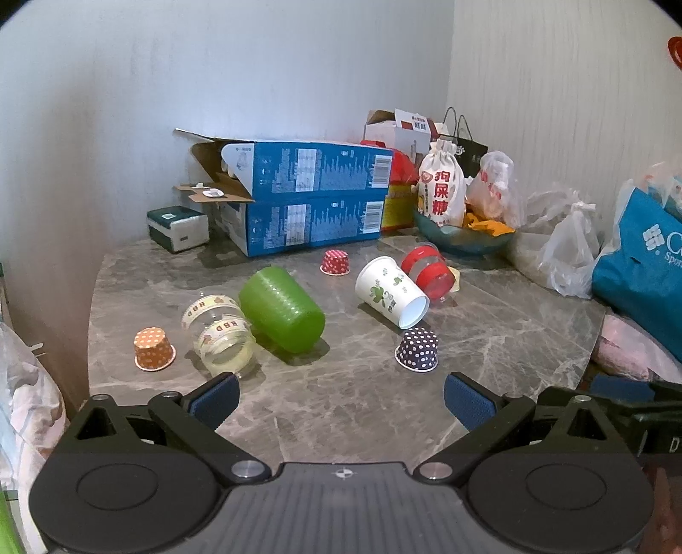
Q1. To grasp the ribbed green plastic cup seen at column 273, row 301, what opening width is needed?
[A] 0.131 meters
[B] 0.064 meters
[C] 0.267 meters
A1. B

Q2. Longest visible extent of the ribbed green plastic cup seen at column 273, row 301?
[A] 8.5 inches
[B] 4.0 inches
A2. B

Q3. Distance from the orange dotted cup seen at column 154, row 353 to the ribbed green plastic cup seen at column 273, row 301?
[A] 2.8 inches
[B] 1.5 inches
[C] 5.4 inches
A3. C

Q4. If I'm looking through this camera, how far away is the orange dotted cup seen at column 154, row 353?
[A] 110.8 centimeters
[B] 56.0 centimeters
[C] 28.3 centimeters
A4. C

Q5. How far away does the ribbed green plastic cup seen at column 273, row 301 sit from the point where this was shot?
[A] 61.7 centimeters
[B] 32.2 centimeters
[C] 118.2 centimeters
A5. B

